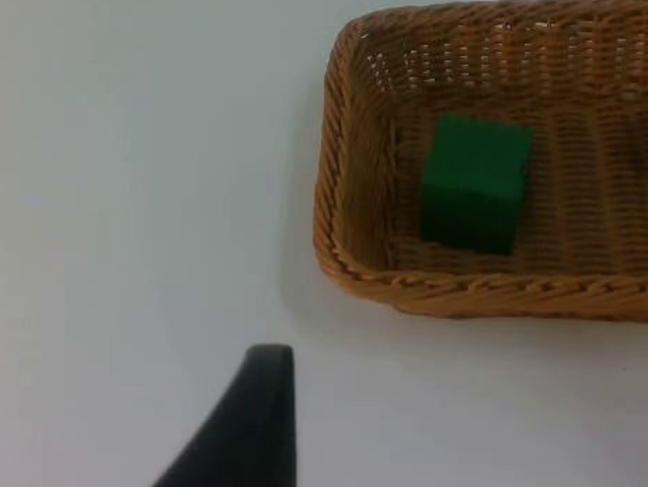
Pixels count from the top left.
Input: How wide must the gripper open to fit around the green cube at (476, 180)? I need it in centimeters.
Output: 5.0 cm
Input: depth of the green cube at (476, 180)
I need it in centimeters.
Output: 41.9 cm
